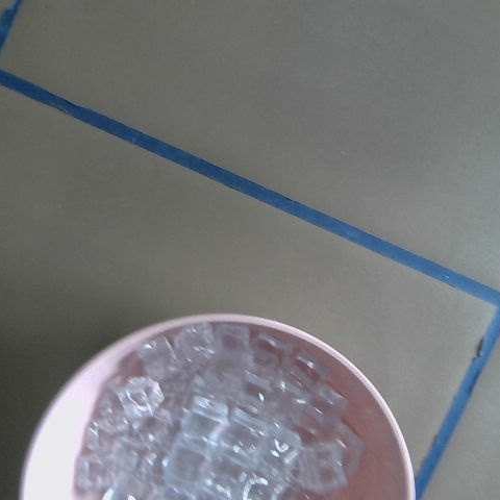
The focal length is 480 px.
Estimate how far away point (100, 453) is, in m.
0.293
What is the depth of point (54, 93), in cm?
33.6
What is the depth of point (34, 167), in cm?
33.8
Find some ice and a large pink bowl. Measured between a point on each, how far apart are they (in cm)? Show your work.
Ice: pixel (157, 356), depth ≈ 28.8 cm
Large pink bowl: pixel (384, 478), depth ≈ 27.1 cm
Offset across the image ≈ 14.6 cm
Depth offset = 28.8 − 27.1 = 1.7 cm
Total distance = √(offset across the image² + depth offset²) = √(14.6² + 1.7²) = 14.7 cm
